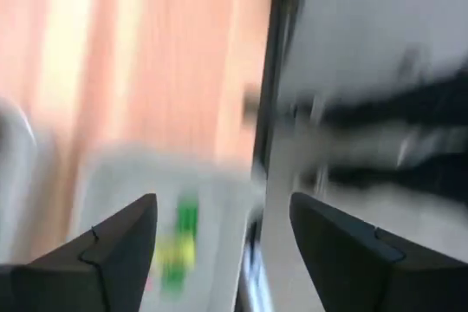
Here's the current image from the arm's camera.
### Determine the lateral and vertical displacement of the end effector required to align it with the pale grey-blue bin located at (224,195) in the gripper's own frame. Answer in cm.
Right: 1.5 cm, down: 8.4 cm.

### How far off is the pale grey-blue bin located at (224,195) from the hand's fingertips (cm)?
19.2 cm.

